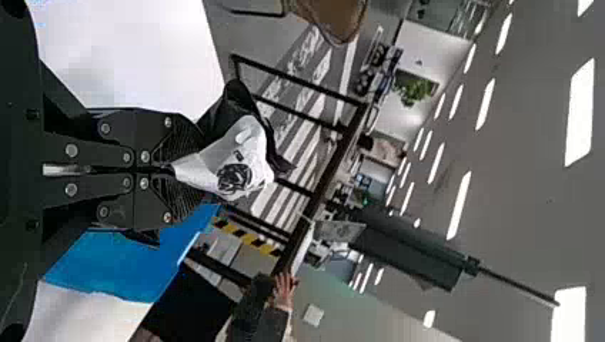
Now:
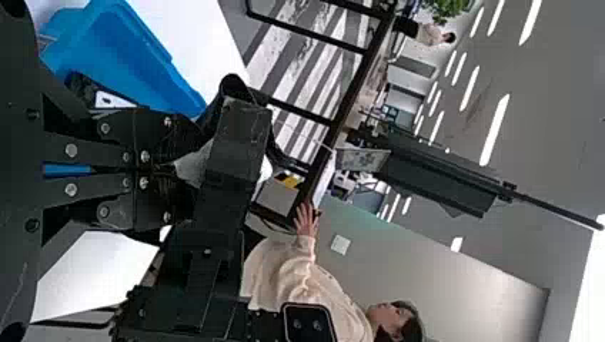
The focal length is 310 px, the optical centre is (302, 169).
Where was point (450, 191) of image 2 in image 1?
[420, 264]
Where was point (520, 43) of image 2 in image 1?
[476, 128]
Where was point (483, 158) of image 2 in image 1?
[450, 231]
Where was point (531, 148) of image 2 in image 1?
[492, 224]
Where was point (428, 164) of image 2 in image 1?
[400, 238]
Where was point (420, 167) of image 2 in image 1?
[392, 240]
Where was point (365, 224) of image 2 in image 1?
[339, 294]
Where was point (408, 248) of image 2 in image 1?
[381, 321]
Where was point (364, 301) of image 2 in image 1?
out of view
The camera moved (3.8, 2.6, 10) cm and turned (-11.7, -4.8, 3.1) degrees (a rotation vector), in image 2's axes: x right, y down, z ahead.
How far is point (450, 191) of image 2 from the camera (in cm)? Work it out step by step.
Match in image 1: (420, 264)
Lens distortion: small
Corrected for the turn = (420, 264) rotated by (11.7, 4.8, -3.1) degrees = (449, 193)
Parallax in y = 193 - 191 = 2 px, too small to triangulate
Depth by eye ≈ 176.5 cm
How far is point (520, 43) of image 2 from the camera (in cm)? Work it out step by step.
Match in image 1: (476, 128)
Lens distortion: small
Corrected for the turn = (476, 128) rotated by (11.7, 4.8, -3.1) degrees = (518, 45)
Parallax in x = 518 - 520 = -2 px, too small to triangulate
Depth by eye ≈ 512.5 cm
